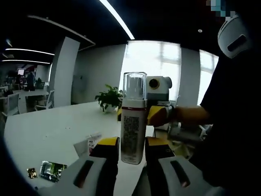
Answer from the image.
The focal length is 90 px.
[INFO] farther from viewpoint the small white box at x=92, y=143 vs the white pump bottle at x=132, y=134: The small white box.
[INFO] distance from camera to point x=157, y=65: 2.29 metres.
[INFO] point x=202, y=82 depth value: 1.86 metres.
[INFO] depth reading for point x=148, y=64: 2.37 metres.
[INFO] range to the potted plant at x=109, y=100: 1.02 metres.
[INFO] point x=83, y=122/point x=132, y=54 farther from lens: Point x=132, y=54.
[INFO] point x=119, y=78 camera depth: 2.62 metres.
